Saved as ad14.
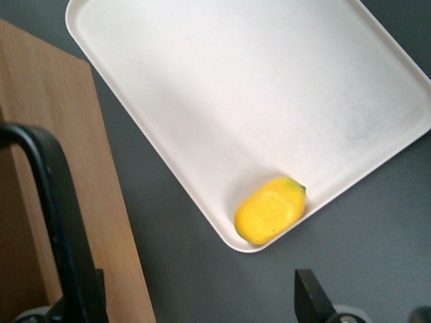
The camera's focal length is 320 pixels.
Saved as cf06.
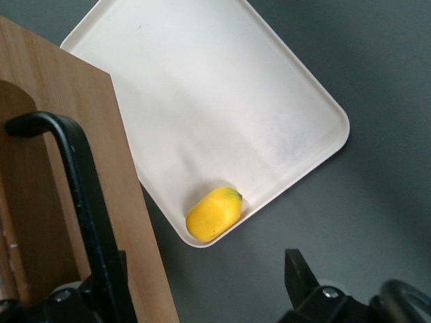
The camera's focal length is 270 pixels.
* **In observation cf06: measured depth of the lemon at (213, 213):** 319 mm
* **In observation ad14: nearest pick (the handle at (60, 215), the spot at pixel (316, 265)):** the handle at (60, 215)
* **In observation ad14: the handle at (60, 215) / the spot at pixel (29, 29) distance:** 422 mm
